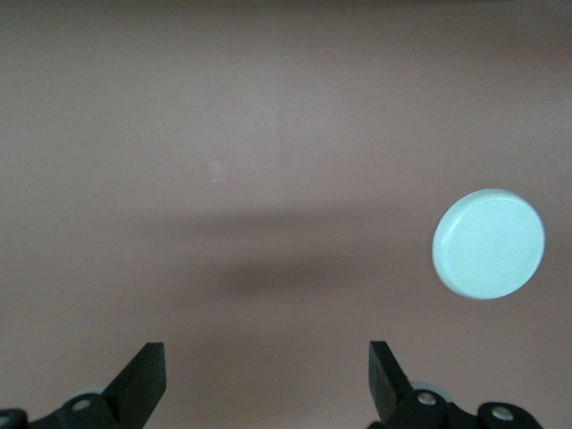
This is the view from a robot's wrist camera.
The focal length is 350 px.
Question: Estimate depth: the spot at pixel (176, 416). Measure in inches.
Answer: Close to 21.9 in.

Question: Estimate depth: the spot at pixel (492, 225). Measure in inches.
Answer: It's about 20.8 in away.

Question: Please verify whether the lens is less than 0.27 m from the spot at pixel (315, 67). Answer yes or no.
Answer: no

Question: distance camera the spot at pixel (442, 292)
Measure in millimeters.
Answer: 558 mm.

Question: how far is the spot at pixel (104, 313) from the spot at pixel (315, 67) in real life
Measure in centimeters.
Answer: It comes to 48.6 cm.

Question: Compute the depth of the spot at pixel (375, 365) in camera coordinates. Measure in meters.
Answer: Looks like 0.136 m.

